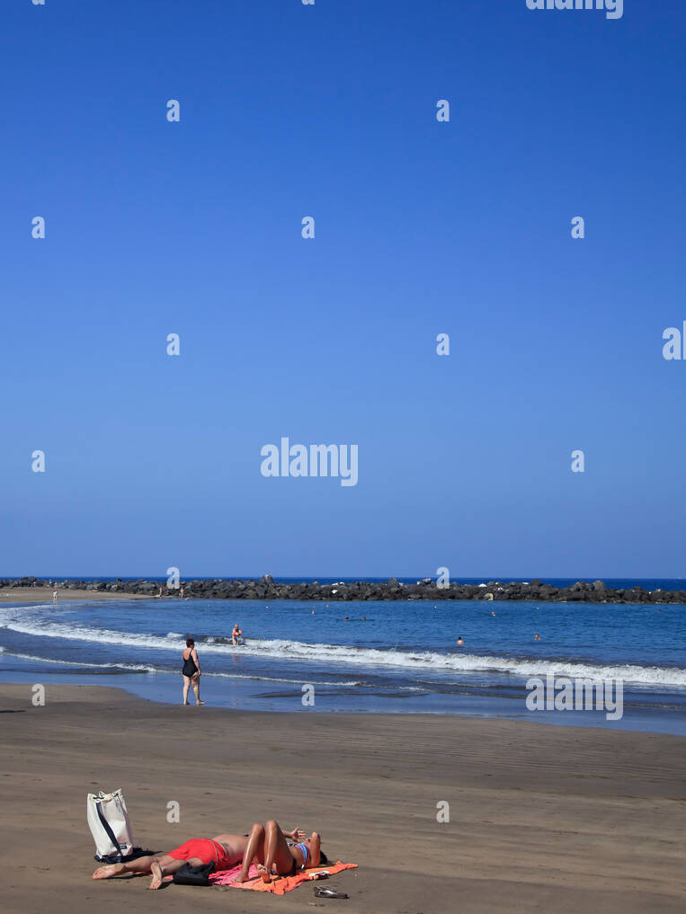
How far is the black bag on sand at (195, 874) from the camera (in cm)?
777.7
